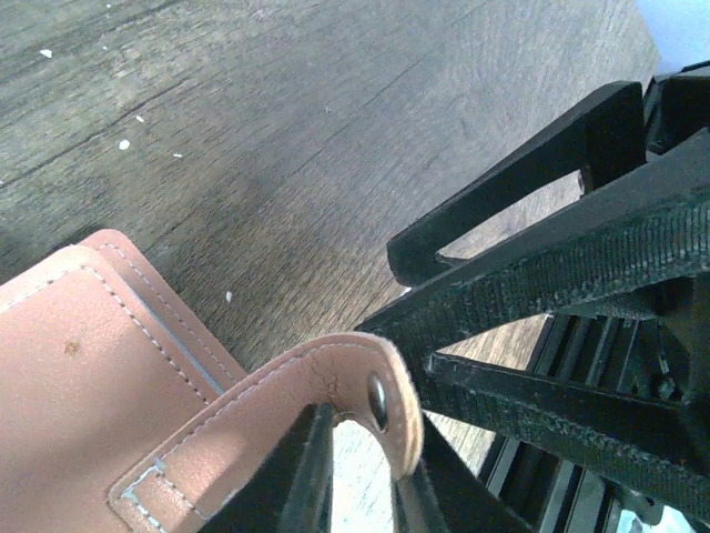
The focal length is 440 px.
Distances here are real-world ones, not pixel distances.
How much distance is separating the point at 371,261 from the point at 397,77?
0.082m

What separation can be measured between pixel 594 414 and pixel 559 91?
0.243 metres

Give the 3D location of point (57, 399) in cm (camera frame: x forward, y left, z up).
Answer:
(9.2, 6.5, -2.8)

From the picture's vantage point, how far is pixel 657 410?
0.079 meters

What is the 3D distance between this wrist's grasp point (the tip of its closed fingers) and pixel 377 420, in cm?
2.3

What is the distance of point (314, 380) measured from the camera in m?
0.082

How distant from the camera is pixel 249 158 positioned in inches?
5.39

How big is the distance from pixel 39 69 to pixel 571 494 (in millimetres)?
258

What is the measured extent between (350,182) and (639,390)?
20.4cm

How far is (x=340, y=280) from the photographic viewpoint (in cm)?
15.0

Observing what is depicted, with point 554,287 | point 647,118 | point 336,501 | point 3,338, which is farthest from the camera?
point 336,501

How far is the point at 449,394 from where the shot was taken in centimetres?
8.3

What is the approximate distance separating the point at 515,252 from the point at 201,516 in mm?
79

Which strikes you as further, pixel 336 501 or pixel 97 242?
pixel 336 501

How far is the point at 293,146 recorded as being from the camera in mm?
147

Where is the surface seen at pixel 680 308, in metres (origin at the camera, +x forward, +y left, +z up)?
(0.109, -0.082, -0.010)

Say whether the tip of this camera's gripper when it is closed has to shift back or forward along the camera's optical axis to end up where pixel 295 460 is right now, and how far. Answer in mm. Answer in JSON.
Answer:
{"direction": "back", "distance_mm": 27}

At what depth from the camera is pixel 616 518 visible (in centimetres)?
21.8

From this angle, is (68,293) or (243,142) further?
(243,142)

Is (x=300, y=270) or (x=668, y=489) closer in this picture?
(x=668, y=489)

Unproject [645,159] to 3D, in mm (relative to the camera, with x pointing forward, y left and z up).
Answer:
(113, -75, 29)

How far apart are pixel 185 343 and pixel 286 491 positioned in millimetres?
65

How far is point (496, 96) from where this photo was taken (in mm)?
222

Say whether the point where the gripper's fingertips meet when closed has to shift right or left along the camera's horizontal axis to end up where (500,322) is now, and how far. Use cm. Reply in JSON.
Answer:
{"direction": "right", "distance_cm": 2.3}

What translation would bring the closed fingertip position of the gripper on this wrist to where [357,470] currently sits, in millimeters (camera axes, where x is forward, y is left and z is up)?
(47, 1, -31)

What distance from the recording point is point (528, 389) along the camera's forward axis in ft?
0.268

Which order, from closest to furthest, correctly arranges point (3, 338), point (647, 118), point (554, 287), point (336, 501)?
point (554, 287) < point (3, 338) < point (647, 118) < point (336, 501)
